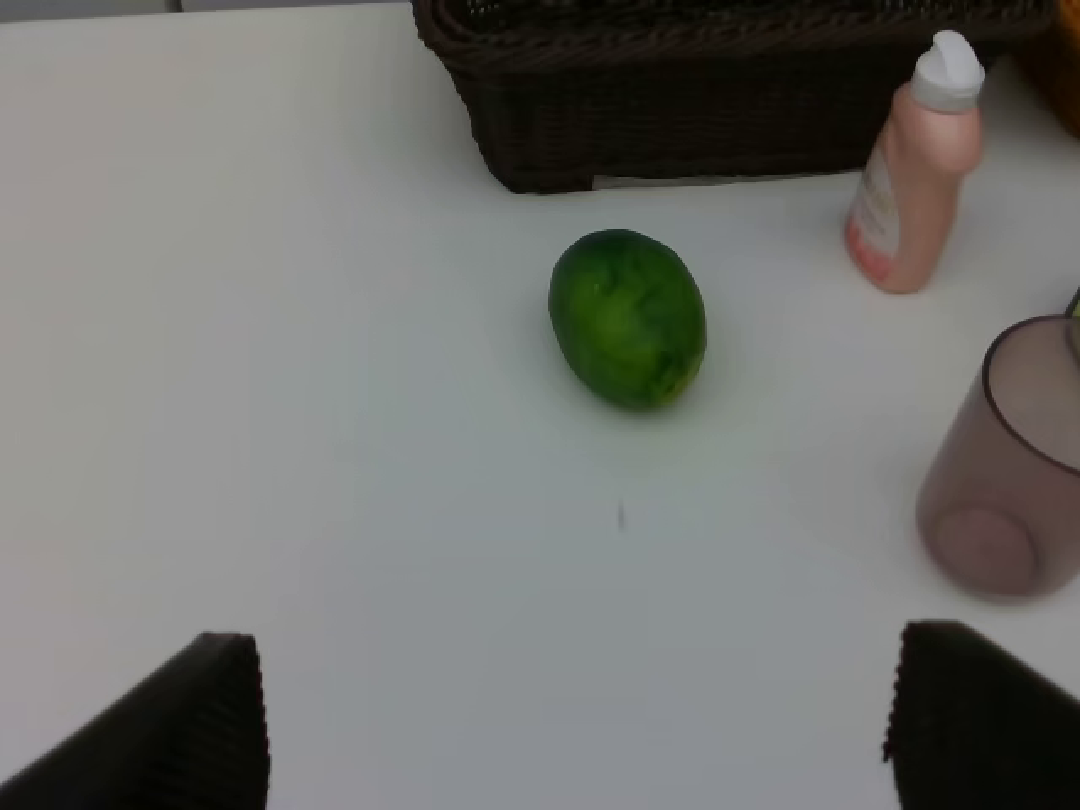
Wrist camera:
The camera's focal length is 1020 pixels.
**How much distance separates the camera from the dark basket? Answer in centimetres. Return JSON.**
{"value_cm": 48.6}

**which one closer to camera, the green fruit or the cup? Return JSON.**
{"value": "cup"}

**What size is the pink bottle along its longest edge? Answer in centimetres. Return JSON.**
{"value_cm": 11.6}

